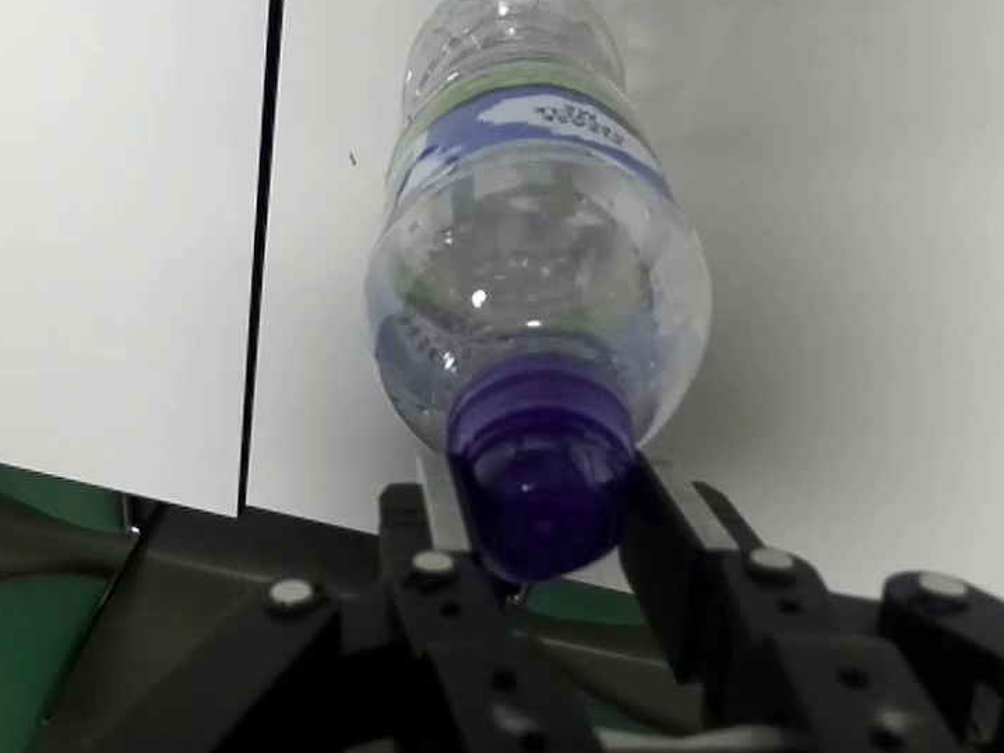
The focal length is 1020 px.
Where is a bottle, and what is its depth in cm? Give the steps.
Pixel: (539, 252)
Edges: (372, 341), (678, 209)
Size in pixels = √((678 - 372)² + (341 - 209)²) = 333 px
Real size ≈ 6.3 cm
Depth = focal length · real size / size in pixels = 1020 · 6.3 / 333 = 19.3 cm
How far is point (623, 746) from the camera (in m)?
0.095
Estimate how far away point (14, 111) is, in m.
0.438
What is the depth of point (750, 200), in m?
0.401
